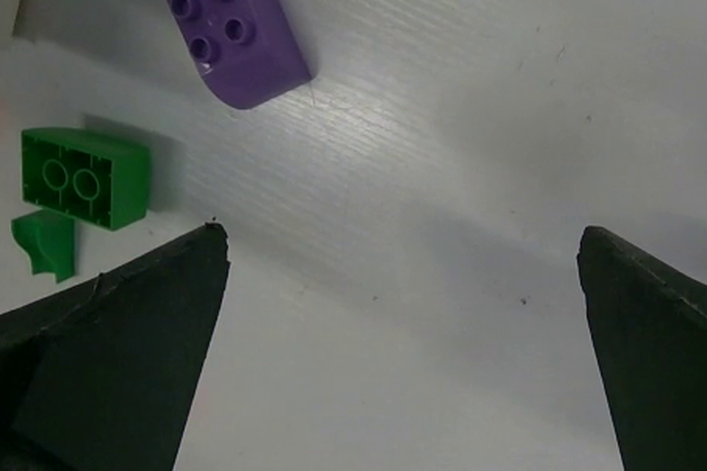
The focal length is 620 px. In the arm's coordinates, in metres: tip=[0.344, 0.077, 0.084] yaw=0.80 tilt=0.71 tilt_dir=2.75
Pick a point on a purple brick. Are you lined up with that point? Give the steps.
Purple brick: at (235, 32)
Spot straight below the gripper: (472, 170)
Gap right in the image ≈ -0.080 m
Gap up in the image ≈ 0.048 m
Image right, in the arm's axes = (cos(yaw), sin(yaw)) = (cos(0.80), sin(0.80)) = (0.697, 0.717)
Image up, in the arm's axes = (-sin(yaw), cos(yaw)) = (-0.717, 0.697)
Move = gap right × image right + gap up × image up = -0.080 × (0.697, 0.717) + 0.048 × (-0.717, 0.697) = (-0.090, -0.024) m
Goal = tip + move = (0.344, 0.077) + (-0.090, -0.024) = (0.254, 0.053) m
Length of the move = √((-0.090)² + (-0.024)²) = 0.093 m
Lined up (within 0.02 m)? 0.093 ≥ 0.02, so no
